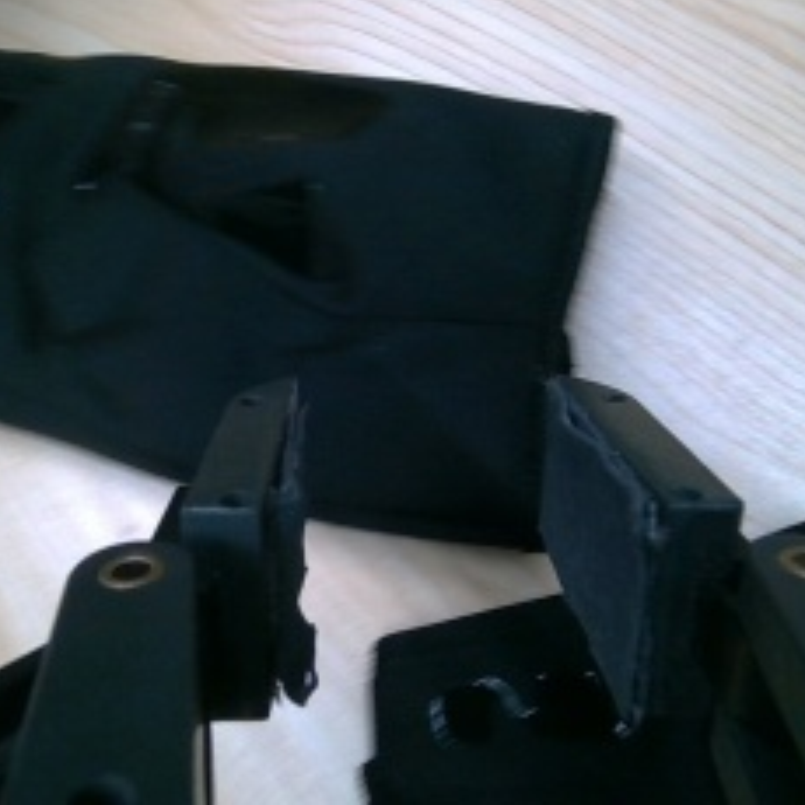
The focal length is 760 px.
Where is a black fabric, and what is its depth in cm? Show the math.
Position in the image: (152, 236)
Opposite edges: (141, 463), (208, 69)
Size in pixels = √((208 - 141)² + (463 - 69)²) = 400 px
True size ≈ 9.3 cm
Distance from the camera = focal length × true size / size in pixels = 760 × 9.3 / 400 = 17.7 cm
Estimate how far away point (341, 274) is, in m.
0.150
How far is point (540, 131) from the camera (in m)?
0.152
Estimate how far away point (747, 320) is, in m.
0.149
